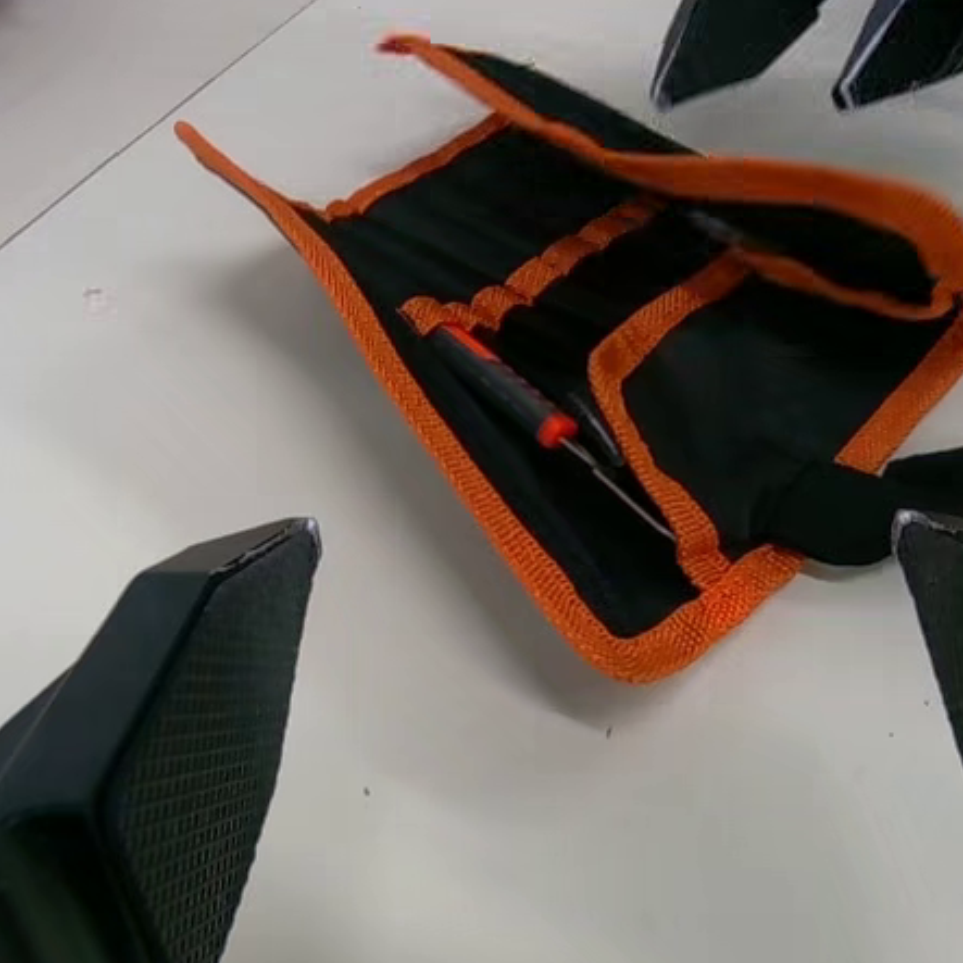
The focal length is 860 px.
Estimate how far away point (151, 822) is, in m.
0.06
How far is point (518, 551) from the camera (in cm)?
16.9
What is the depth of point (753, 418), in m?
0.20
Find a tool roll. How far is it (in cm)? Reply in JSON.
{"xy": [661, 353], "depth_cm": 21.3}
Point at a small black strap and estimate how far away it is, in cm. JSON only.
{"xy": [835, 509], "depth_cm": 18.1}
